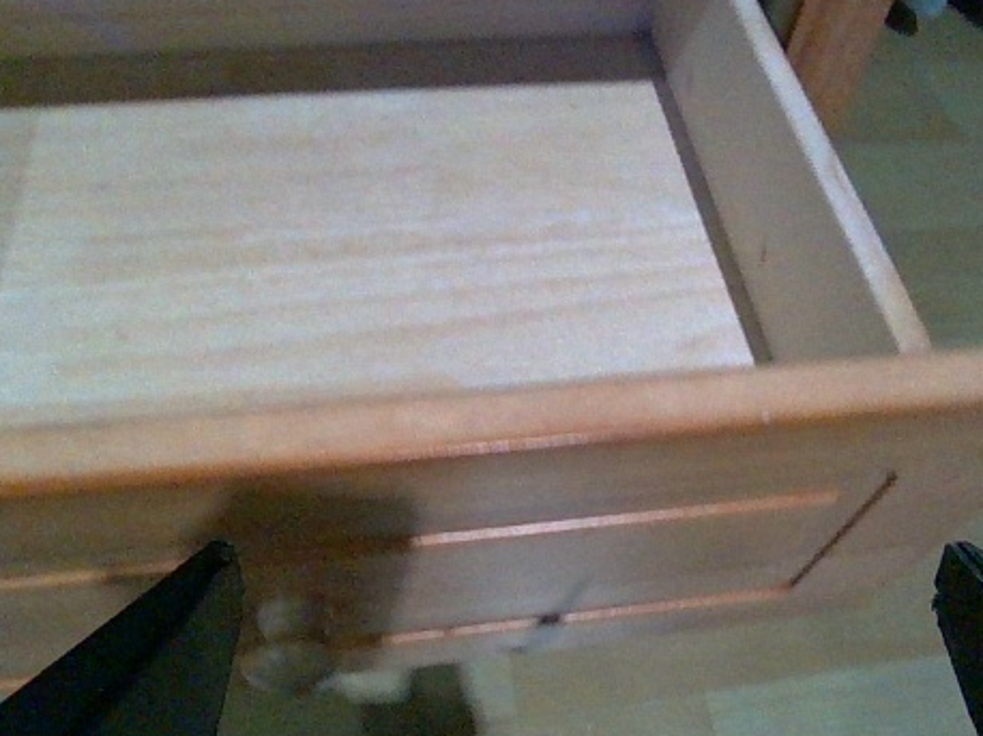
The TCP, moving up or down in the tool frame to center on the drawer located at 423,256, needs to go 5.3 cm down.
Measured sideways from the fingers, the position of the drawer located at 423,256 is 4.3 cm left.
